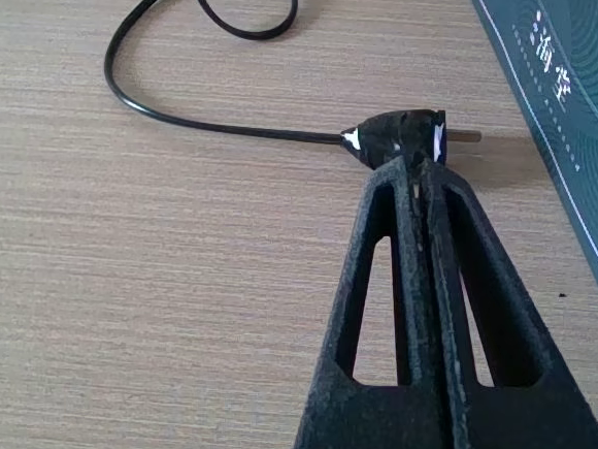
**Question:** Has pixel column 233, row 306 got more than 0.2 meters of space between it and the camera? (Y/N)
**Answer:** Y

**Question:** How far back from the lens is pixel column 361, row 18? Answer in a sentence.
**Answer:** The depth is 0.343 meters.

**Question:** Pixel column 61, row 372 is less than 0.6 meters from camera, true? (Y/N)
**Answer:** Y

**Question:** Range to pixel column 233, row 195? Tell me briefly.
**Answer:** About 0.281 meters from the camera.

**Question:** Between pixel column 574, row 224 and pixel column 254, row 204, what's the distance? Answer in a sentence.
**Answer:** It's about 0.130 meters.

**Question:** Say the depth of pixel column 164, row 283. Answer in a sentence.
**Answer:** The depth is 0.260 meters.

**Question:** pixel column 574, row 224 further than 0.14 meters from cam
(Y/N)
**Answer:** Y

